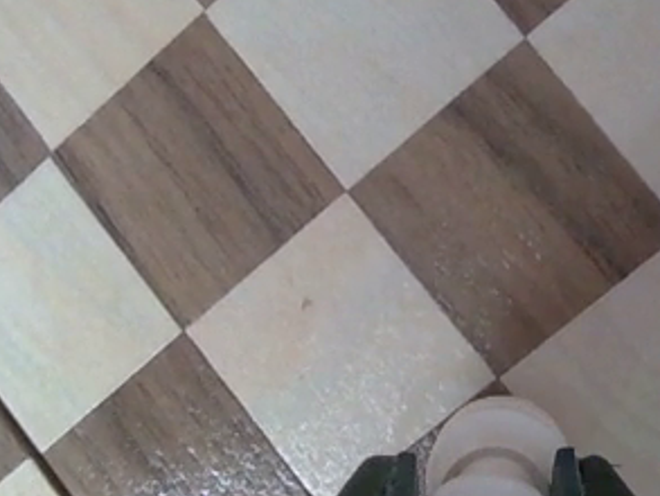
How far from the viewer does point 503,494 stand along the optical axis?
85 mm

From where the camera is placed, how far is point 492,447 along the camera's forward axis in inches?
4.05

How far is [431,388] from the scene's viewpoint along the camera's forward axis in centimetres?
11.3

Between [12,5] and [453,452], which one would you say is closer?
[453,452]

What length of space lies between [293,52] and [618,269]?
5.0 cm

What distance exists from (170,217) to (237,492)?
0.125 feet

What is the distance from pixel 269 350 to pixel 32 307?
0.04m

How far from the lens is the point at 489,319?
11.0 centimetres

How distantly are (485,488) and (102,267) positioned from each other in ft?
0.21

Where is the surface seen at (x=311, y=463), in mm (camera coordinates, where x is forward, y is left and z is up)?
(119, 2, -28)

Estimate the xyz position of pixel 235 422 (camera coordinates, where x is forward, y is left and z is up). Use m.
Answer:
(0.122, 0.012, -0.023)

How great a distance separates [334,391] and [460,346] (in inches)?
0.71

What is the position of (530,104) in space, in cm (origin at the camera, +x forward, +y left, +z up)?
(10.6, -2.5, 1.8)

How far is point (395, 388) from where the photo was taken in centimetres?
11.5

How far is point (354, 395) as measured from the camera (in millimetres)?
117

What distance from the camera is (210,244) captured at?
0.397 ft

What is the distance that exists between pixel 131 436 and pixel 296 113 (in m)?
0.05

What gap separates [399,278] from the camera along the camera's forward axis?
0.11 meters

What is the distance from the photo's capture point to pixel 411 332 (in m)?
0.11

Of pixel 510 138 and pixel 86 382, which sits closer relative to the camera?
pixel 510 138

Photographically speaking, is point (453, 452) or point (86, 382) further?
point (86, 382)
